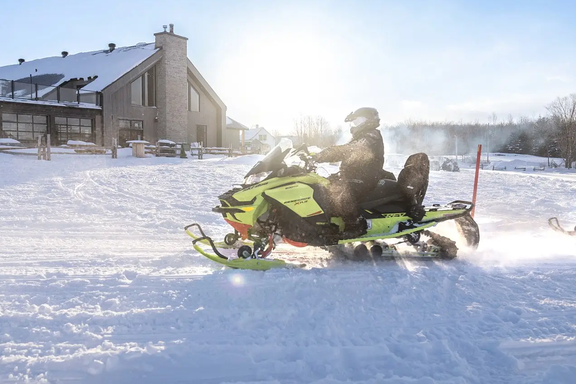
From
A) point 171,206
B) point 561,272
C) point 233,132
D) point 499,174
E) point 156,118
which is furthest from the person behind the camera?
point 233,132

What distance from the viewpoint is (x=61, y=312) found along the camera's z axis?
10.4ft

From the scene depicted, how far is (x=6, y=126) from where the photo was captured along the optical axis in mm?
20055

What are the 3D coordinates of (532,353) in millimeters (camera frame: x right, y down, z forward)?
(1568, 1041, 2884)

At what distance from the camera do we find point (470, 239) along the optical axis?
547 centimetres

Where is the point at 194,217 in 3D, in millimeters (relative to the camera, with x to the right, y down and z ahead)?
(-1648, 455, 7558)

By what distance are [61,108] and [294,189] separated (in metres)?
20.7

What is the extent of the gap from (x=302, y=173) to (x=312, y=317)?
6.21ft

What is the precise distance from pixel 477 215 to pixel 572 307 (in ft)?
17.9

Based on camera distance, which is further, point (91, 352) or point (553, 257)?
point (553, 257)

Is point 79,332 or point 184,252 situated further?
point 184,252

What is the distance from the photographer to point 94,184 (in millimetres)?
10826

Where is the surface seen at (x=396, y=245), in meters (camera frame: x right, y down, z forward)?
(1.33, 0.66, 5.44)

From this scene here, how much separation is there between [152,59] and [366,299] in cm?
2396

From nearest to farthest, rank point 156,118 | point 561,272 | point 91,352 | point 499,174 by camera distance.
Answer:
point 91,352 → point 561,272 → point 499,174 → point 156,118

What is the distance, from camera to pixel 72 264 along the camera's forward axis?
14.3ft

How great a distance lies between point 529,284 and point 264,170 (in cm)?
278

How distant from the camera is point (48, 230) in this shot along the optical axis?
20.9 ft

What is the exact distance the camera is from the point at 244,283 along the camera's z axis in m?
3.89

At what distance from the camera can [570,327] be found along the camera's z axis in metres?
3.25

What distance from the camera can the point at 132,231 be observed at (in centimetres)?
633

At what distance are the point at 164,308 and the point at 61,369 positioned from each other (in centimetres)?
91

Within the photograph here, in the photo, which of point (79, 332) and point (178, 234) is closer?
point (79, 332)
